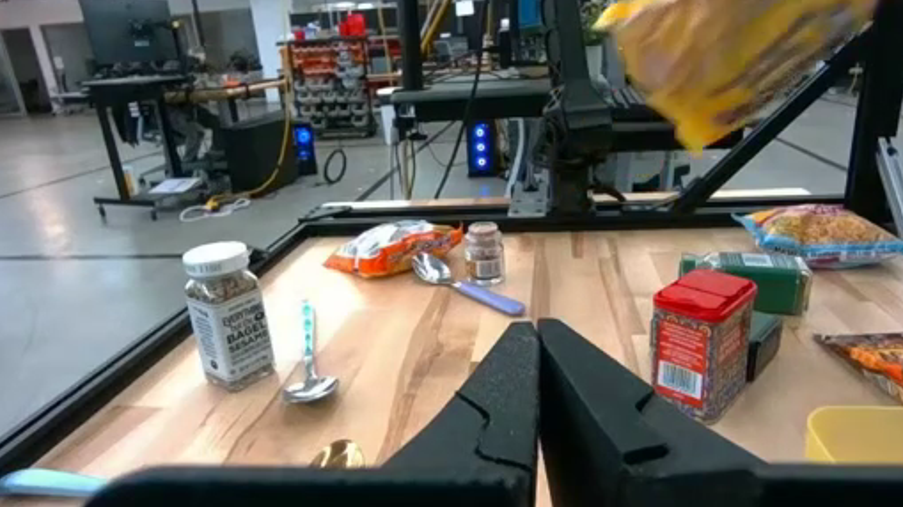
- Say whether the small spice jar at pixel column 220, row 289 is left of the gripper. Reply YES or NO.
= YES
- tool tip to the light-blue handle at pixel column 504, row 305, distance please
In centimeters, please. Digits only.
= 44.2
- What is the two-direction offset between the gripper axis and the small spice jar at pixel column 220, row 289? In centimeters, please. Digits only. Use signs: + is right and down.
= -20.4, 12.2
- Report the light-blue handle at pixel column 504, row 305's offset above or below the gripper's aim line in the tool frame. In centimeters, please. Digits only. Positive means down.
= 18.8
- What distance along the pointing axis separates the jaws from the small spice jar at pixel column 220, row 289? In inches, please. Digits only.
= 11.4
